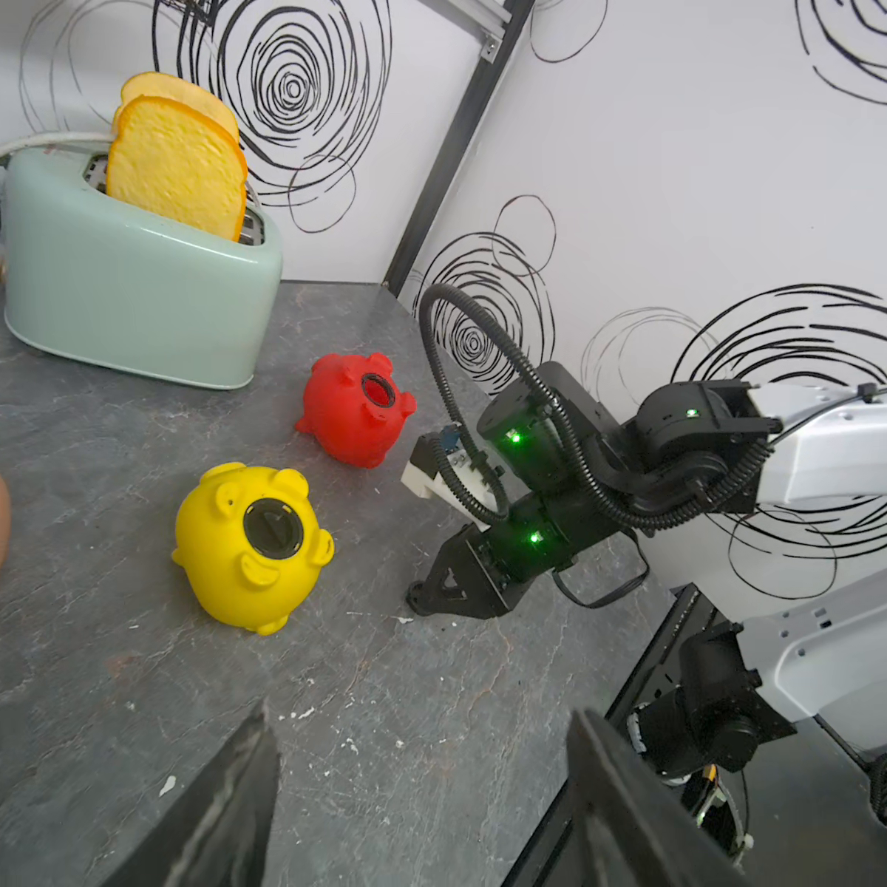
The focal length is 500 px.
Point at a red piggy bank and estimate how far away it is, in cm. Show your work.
Position in the image: (358, 408)
Endpoints: (326, 449), (384, 355)
Span in the image = sqrt((384 - 326)**2 + (449 - 355)**2) = 110 px
Physical span ~ 11.9 cm
Depth = focal length * physical span / span in the image = 500 * 11.9 / 110 = 54.1 cm
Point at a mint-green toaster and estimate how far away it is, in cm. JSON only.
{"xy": [131, 290], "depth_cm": 44.4}
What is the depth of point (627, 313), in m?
0.734
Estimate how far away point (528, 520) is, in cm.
37.6
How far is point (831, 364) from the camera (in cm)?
59.3
